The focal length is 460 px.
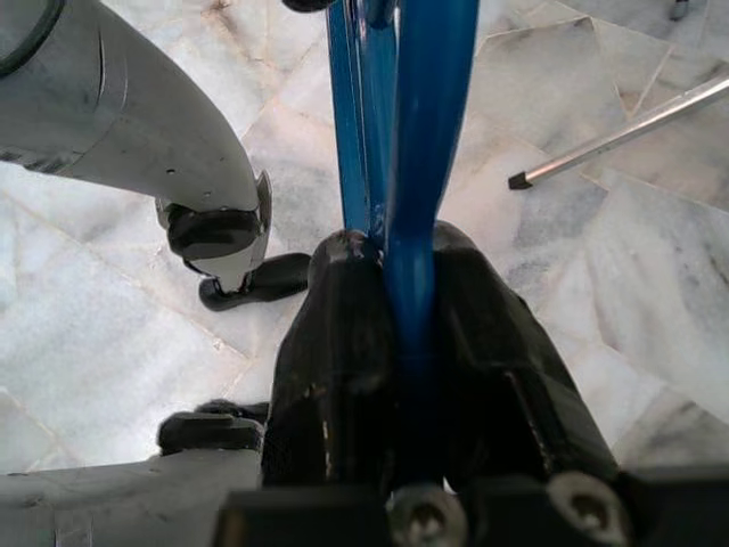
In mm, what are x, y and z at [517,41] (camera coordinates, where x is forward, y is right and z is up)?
(889, 293, 429)

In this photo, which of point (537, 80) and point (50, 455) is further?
point (537, 80)

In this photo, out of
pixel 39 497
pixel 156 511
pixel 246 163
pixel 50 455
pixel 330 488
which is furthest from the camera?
pixel 50 455

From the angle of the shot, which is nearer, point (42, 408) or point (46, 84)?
point (46, 84)

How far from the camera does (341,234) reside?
0.275ft

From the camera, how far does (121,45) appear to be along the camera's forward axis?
0.771ft

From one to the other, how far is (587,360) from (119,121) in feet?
2.343

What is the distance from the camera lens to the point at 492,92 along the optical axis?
85.6 cm

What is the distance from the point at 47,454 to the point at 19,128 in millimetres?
672

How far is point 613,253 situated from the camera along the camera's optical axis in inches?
30.34

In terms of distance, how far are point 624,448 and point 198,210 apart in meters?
0.690

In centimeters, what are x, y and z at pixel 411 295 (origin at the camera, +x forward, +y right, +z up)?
(6.6, 0.7, -0.4)

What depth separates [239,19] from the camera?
0.908 m

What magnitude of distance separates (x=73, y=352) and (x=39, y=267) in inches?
6.40

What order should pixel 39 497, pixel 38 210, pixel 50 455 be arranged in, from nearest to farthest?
pixel 39 497 < pixel 50 455 < pixel 38 210

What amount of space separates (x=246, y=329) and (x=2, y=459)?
1.339 ft

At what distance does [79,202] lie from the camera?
79.8 cm

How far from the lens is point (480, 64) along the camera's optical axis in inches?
34.43

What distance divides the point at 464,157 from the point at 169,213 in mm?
571

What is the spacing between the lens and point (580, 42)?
88.8 cm

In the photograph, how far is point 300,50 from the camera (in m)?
0.884

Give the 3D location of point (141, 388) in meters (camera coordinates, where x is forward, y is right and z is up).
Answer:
(0.710, -0.347, -0.191)

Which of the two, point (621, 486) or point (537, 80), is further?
point (537, 80)
